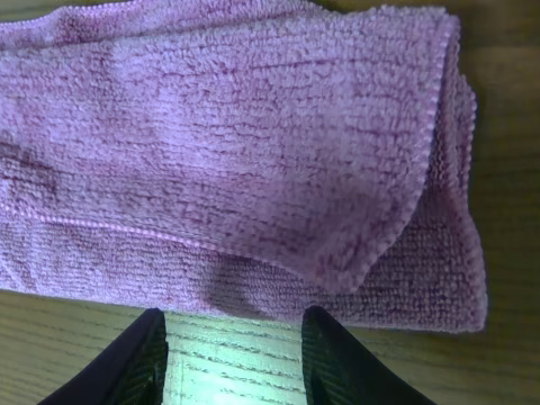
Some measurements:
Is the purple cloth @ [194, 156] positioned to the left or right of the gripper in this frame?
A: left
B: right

A: left

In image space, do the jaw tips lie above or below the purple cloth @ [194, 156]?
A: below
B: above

A: below

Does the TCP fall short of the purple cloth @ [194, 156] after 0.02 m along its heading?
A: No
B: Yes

B: Yes

